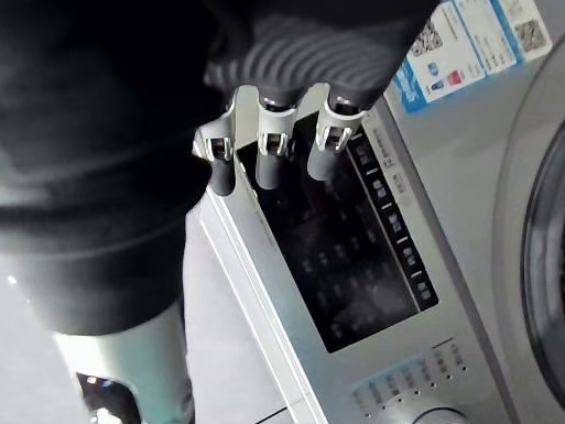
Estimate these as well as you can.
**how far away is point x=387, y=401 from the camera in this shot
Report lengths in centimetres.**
It's roughly 25.5 cm from the lens.

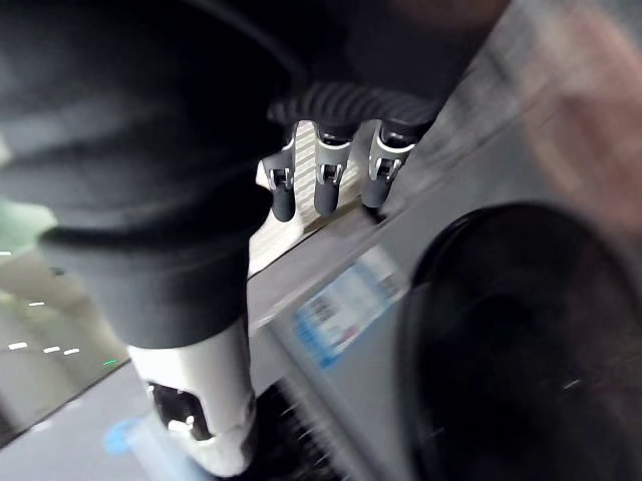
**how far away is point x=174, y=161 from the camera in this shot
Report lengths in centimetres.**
It's roughly 4.6 cm from the lens.

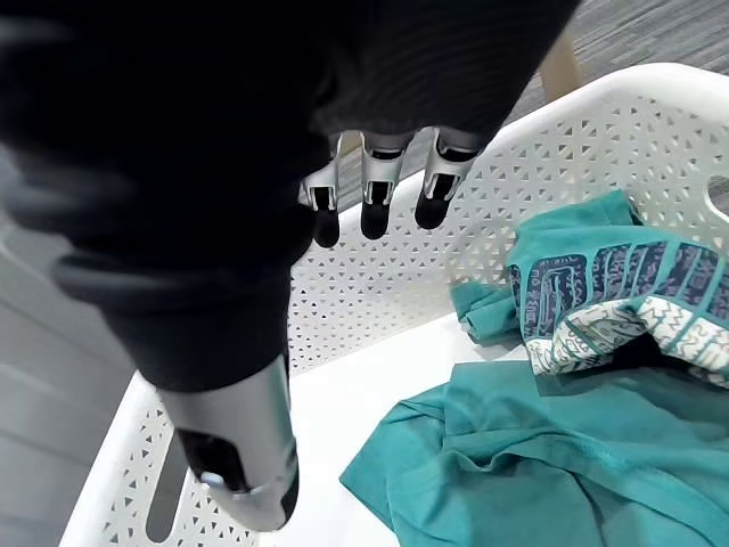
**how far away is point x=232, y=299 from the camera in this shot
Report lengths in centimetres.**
It's roughly 5.7 cm from the lens.

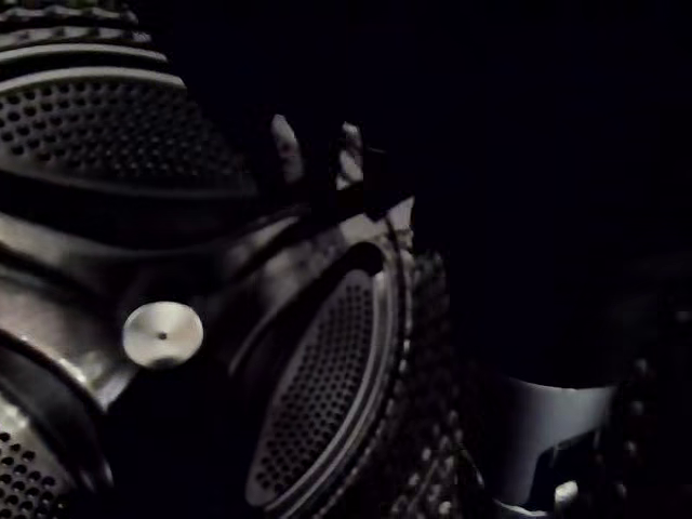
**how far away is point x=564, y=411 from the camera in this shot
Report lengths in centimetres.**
It's roughly 9.2 cm from the lens.

